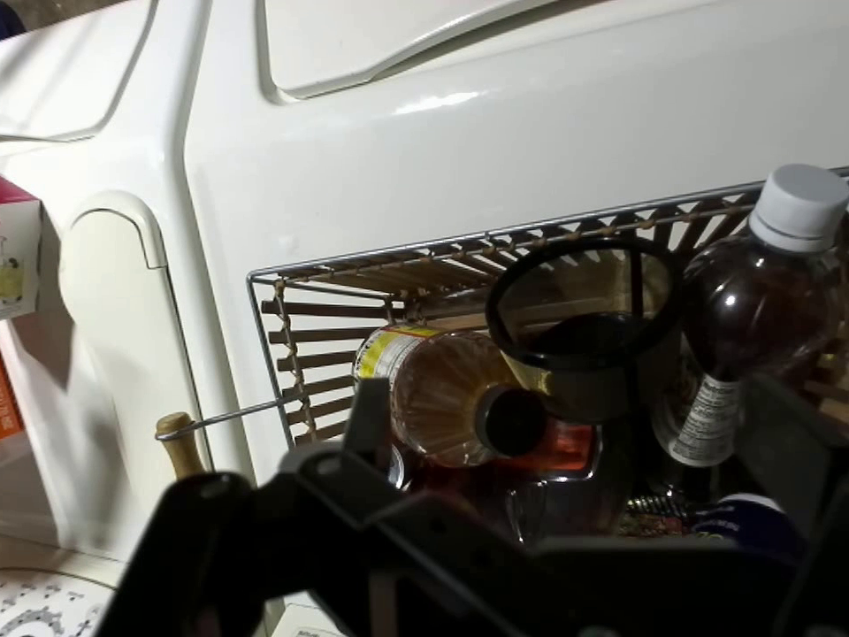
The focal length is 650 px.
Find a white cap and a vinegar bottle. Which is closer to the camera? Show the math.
White cap: at (805, 197), depth ~ 24.0 cm
Vinegar bottle: at (761, 310), depth ~ 26.8 cm
Comparison: 24.0 < 26.8
Answer: white cap
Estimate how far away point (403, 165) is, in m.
0.45
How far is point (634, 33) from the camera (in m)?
0.37
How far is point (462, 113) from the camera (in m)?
0.43
